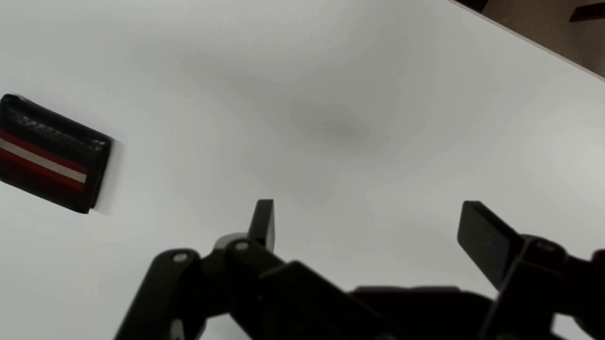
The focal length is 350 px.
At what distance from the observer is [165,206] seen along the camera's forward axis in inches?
14.90

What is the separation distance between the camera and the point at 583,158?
0.320m

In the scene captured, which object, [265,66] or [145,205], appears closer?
[265,66]

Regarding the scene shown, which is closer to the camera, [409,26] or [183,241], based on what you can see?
[409,26]

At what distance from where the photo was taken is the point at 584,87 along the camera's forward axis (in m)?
0.298

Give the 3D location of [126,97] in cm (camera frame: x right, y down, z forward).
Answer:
(-17.4, -7.3, 33.9)

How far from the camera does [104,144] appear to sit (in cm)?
34.2

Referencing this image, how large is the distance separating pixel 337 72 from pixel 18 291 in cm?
47.9

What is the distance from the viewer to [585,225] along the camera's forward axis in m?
0.342

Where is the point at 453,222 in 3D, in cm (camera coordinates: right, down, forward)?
(15.2, 5.2, 35.5)

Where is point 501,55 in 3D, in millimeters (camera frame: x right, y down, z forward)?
(166, -99, 294)

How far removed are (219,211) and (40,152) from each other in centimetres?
17.9

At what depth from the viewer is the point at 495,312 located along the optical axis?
0.077m

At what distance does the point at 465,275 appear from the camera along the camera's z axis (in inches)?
14.72

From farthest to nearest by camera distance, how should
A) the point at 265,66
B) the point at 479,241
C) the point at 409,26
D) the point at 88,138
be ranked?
the point at 88,138
the point at 265,66
the point at 409,26
the point at 479,241

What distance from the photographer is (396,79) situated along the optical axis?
1.016 feet

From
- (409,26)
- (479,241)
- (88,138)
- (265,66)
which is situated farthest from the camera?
(88,138)

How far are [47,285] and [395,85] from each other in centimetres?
47.6

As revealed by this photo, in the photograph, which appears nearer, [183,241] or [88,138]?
[88,138]

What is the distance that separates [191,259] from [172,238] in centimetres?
31.2

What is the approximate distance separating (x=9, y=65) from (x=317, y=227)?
0.344 meters

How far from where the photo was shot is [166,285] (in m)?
0.095

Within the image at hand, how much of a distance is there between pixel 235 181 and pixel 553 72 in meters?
0.307
